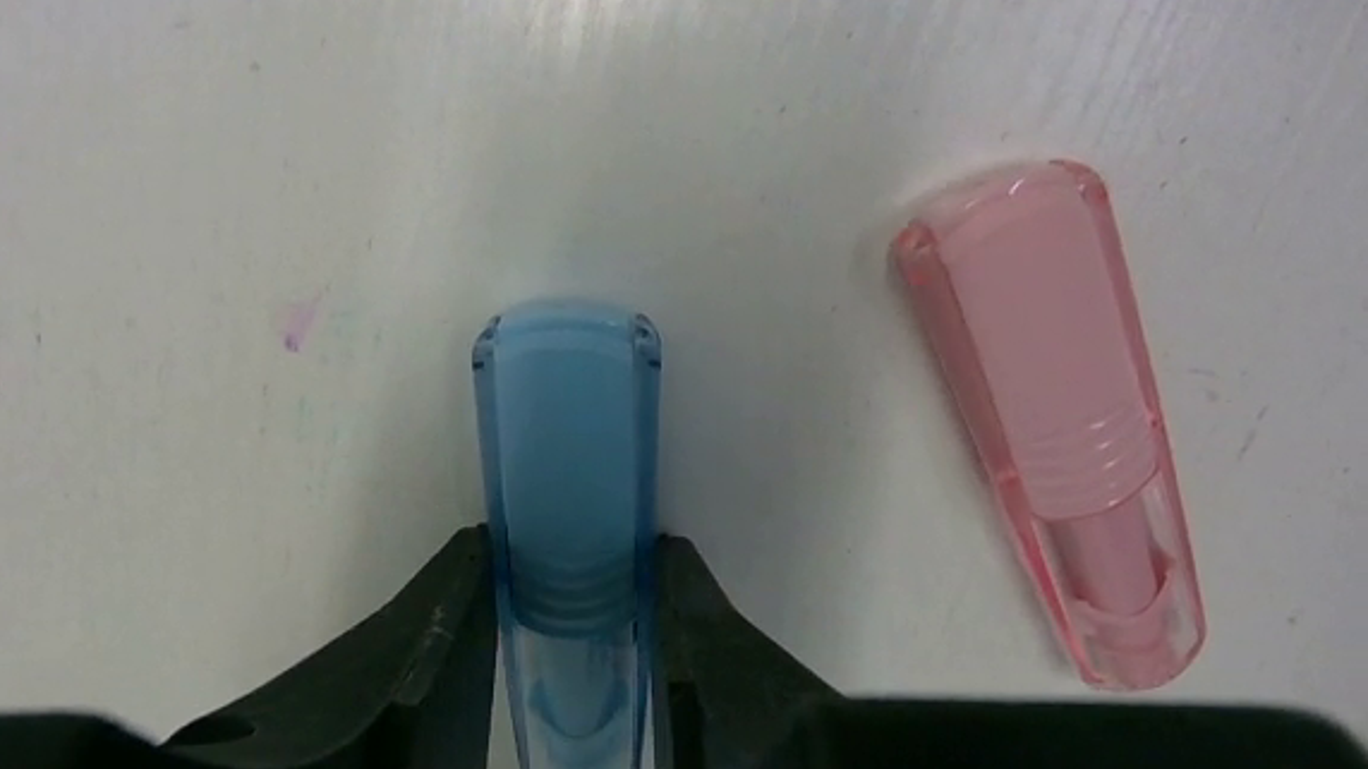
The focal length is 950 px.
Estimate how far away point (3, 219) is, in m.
0.14
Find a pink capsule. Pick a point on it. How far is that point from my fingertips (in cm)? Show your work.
Where the fingertips would meet: at (568, 547), depth ≈ 14.9 cm
Pink capsule: at (1057, 427), depth ≈ 12.9 cm
Ahead = object depth - fingertip depth = 12.9 - 14.9 = -2.0 cm
Right of the fingertips ≈ 6.8 cm
Down from the fingertips ≈ -1.9 cm
Distance = sqrt(ahead^2 + right^2 + down^2) = sqrt((-2.0)^2 + 6.8^2 + (-1.9)^2) = 7.3 cm
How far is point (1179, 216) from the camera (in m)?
0.13
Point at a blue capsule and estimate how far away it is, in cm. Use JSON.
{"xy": [571, 513], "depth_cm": 13.0}
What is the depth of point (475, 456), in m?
0.14
